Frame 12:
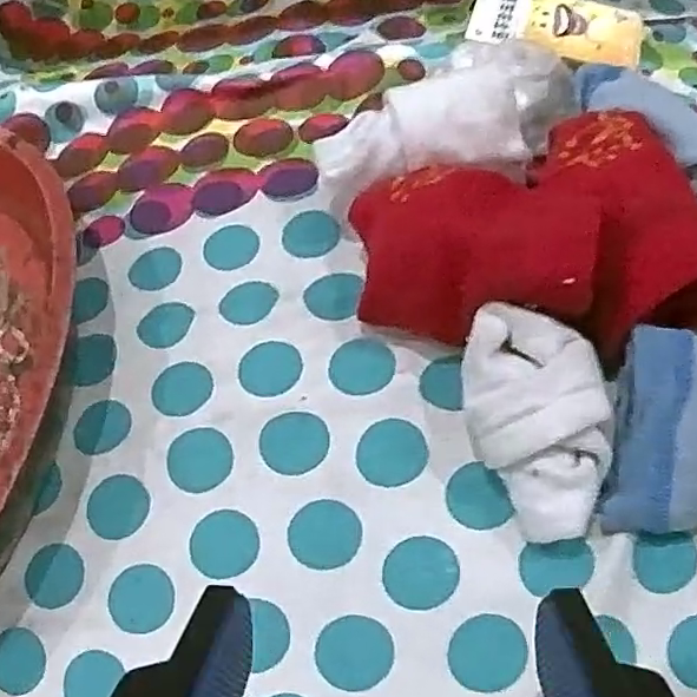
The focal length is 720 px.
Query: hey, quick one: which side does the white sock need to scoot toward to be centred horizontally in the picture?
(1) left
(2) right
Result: (1)
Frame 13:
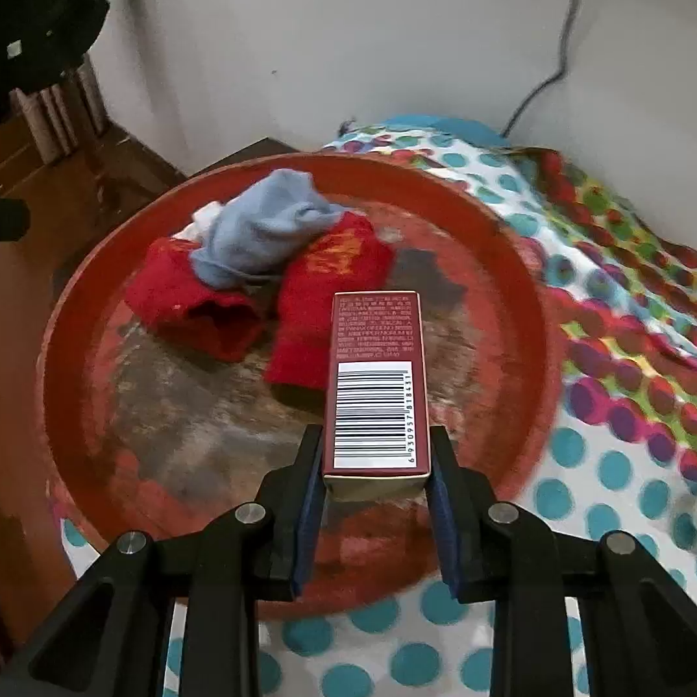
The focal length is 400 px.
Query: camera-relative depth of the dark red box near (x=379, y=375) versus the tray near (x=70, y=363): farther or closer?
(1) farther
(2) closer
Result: (2)
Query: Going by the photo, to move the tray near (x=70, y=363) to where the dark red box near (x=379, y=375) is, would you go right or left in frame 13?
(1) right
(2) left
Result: (1)
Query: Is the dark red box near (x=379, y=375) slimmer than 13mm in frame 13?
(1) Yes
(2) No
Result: (2)
